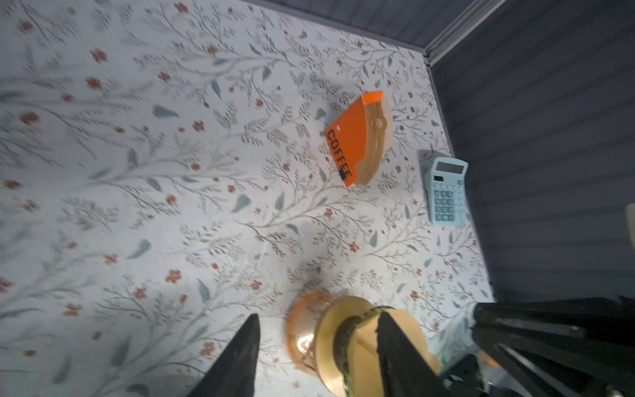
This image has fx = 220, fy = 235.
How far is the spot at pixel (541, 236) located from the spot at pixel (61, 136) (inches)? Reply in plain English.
Going straight from the spot at pixel (541, 236) to the spot at pixel (61, 136) covers 34.6 in.
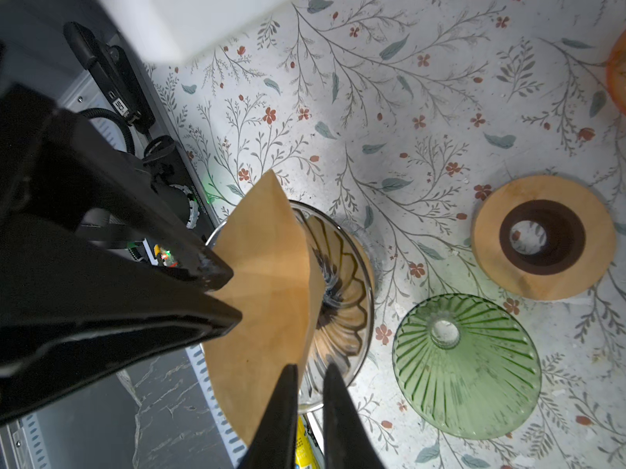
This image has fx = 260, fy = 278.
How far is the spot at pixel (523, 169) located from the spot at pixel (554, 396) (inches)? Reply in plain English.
Going straight from the spot at pixel (523, 169) to the spot at pixel (554, 396) covers 7.7 in.
